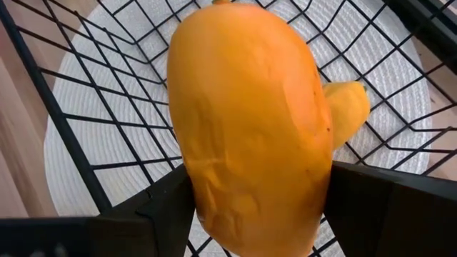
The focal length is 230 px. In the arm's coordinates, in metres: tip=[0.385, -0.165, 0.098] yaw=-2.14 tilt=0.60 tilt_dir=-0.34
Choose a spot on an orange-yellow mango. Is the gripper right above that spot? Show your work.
Orange-yellow mango: pixel (249, 128)
Going straight down, the gripper lands at: (255, 168)
Offset right in the picture ≈ 0.001 m
Offset up in the picture ≈ 0.010 m
Picture right, in the arm's axes = (cos(yaw), sin(yaw)) = (cos(-2.14), sin(-2.14)) = (-0.539, -0.842)
Picture up, in the arm's axes = (-sin(yaw), cos(yaw)) = (0.842, -0.539)
Move = offset right × picture right + offset up × picture up = 0.001 × (-0.539, -0.842) + 0.010 × (0.842, -0.539) = (0.008, -0.006) m
Target = tip + move = (0.385, -0.165) + (0.008, -0.006) = (0.393, -0.171) m
Length of the move = √(0.008² + (-0.006)²) = 0.010 m
Lined up (within 0.02 m)? 0.010 < 0.02, so yes
